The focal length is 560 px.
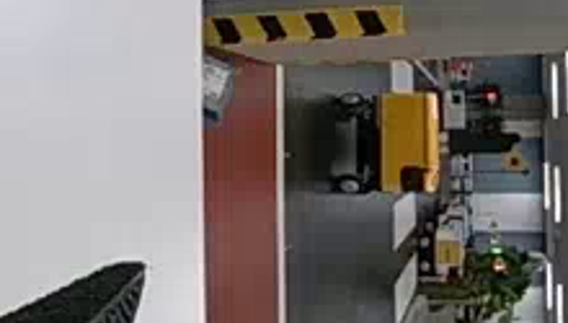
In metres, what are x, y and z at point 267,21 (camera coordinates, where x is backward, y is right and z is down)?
(-2.107, -0.058, -0.527)

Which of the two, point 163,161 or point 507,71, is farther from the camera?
point 507,71

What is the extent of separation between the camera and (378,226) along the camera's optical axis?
18.946ft

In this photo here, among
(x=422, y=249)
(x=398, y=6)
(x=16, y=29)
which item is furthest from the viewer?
(x=422, y=249)

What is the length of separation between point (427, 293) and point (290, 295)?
18.230 ft

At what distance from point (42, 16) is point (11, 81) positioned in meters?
0.05

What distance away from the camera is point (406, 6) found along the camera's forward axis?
1.92 m

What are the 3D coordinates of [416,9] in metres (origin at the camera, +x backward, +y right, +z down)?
(-1.907, 0.472, -0.540)

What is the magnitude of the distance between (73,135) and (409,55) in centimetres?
232.4

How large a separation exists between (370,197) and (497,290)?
4.34 metres

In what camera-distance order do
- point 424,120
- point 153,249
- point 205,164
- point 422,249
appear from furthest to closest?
point 422,249
point 424,120
point 205,164
point 153,249

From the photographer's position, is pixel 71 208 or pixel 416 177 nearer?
pixel 71 208

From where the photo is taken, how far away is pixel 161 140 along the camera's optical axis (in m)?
0.52

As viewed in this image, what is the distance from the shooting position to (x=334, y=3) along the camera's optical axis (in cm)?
199.3

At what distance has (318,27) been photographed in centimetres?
204.7

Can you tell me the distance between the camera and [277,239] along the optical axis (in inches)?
125.83

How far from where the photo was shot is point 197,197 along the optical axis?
57.3cm

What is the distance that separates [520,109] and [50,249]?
1145.4cm

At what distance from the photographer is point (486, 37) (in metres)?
2.09

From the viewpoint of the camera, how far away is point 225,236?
2.62m

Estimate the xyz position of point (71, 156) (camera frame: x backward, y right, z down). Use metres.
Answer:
(-0.419, -0.147, -0.005)

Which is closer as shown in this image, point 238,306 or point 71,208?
point 71,208

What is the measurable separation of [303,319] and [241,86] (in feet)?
5.34
